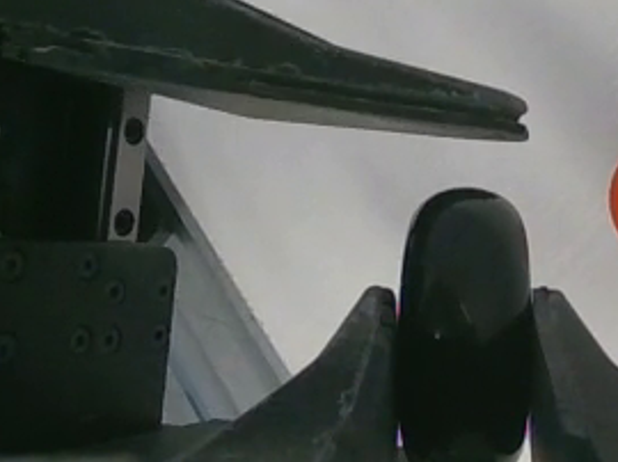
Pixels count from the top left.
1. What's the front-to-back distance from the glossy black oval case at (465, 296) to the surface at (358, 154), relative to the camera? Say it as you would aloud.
Twenty-eight centimetres.
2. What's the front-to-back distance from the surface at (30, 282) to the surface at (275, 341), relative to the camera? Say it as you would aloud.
Twenty-six centimetres.
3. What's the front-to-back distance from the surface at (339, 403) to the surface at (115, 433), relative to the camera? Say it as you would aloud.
Ten centimetres.
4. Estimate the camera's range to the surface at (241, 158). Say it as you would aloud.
Forty-five centimetres.
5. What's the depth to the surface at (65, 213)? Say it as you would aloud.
Nineteen centimetres.
